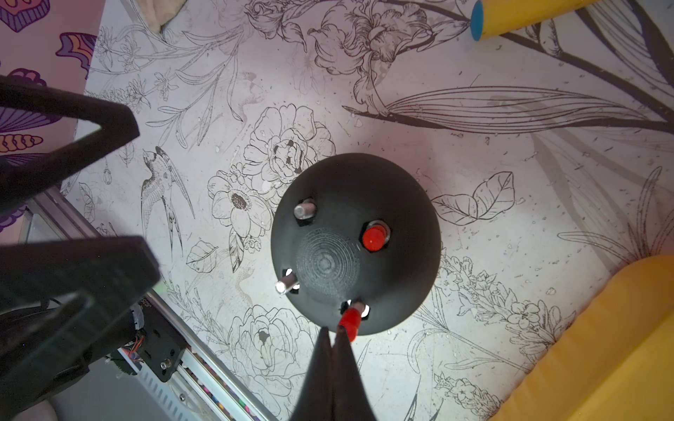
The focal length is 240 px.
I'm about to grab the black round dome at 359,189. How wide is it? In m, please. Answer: It measures about 0.10 metres.
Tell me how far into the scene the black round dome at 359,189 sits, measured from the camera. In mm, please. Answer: About 128 millimetres from the camera.
